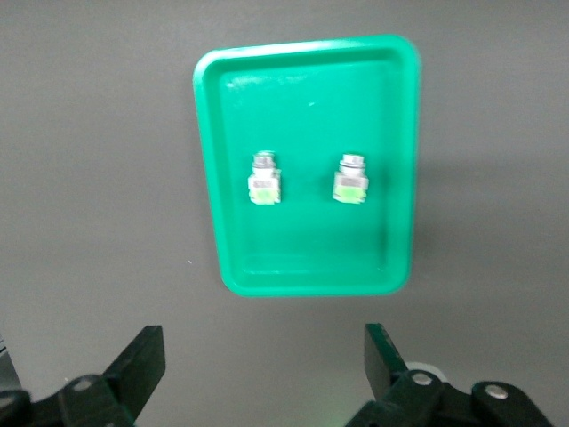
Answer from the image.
L/R of the green tray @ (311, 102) w.r.t. gripper	right
the green tray forward separation from the fingertips along the tool axis	0.29 m
